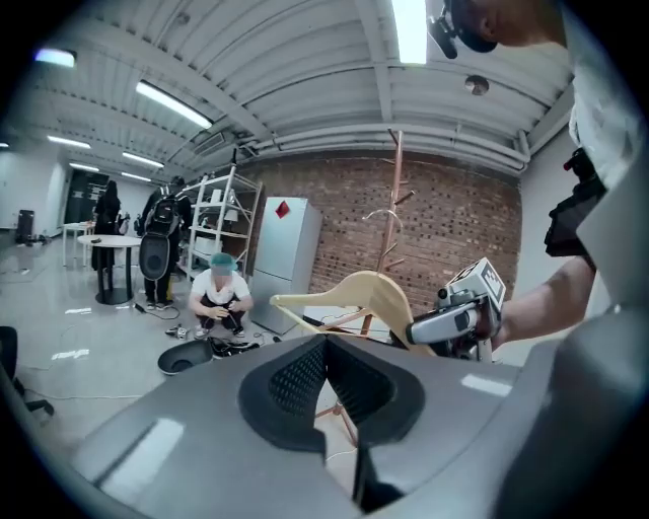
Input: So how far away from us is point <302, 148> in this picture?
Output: 198 centimetres
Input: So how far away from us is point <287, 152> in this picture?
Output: 230 centimetres
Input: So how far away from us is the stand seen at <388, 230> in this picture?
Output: 62 centimetres
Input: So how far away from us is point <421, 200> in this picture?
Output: 159 centimetres
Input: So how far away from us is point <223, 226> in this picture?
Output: 222 centimetres
